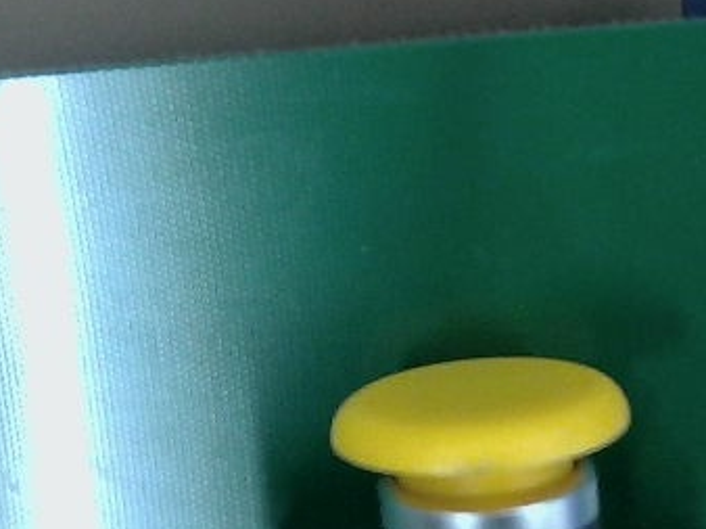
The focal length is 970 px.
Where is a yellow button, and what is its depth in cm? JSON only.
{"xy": [479, 433], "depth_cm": 12.6}
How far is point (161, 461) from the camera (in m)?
0.152
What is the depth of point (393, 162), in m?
0.145
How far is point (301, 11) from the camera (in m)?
0.213
